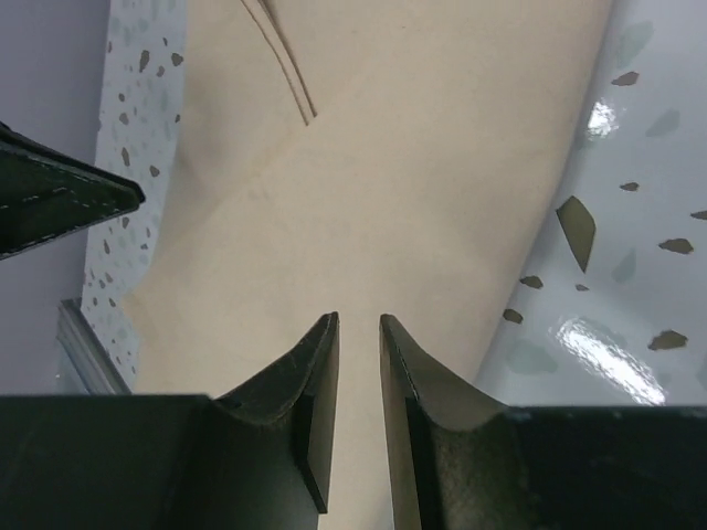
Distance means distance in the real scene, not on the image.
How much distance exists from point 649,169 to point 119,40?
1.535ft

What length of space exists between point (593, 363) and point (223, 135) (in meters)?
0.280

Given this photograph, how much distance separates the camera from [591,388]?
0.639ft

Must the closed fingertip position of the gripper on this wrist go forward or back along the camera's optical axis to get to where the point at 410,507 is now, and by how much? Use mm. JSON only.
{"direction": "back", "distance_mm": 79}

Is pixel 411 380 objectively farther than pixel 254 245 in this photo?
No

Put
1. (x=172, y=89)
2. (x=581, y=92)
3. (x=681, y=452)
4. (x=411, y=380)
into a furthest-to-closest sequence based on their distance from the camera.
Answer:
1. (x=172, y=89)
2. (x=581, y=92)
3. (x=411, y=380)
4. (x=681, y=452)

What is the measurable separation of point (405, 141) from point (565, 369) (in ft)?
0.449

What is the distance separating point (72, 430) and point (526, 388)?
214 mm

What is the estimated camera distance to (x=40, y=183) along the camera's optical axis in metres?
0.237

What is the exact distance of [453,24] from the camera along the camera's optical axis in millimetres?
207

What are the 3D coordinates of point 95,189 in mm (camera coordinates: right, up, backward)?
(-155, 48, -250)

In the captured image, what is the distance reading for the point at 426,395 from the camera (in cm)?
7.9

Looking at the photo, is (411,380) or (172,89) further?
(172,89)

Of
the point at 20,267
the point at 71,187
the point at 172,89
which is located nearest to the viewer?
the point at 71,187

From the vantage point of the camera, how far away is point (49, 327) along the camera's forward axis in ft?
2.168

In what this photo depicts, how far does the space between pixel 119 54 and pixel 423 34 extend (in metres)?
0.352

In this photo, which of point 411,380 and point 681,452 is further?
point 411,380

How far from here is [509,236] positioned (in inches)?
8.04

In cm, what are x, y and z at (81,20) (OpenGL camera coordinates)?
(-29.0, 25.9, -44.2)

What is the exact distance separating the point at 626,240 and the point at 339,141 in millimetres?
155

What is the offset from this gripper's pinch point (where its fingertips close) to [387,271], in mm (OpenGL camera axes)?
(14, 18, -79)

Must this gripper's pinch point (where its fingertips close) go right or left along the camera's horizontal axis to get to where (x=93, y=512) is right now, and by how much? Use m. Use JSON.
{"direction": "left", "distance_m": 0.017}

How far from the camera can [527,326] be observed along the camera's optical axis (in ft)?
0.686

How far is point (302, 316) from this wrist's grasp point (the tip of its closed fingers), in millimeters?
113

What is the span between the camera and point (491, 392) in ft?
0.741

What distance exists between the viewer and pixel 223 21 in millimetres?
309

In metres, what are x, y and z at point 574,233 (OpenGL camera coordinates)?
(0.093, 0.017, -0.189)
